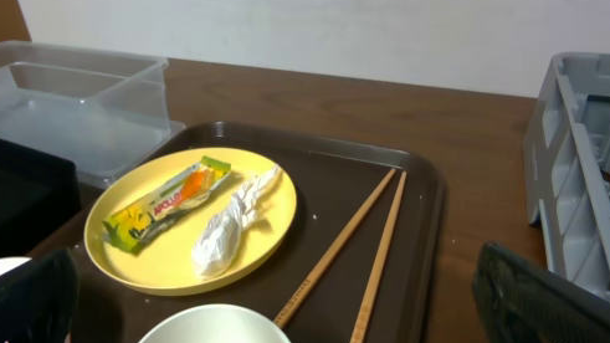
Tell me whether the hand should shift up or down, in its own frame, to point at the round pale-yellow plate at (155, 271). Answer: down
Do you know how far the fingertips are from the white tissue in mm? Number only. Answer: 215
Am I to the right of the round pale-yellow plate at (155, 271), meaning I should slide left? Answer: yes
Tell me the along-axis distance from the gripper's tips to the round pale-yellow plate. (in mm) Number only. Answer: 172
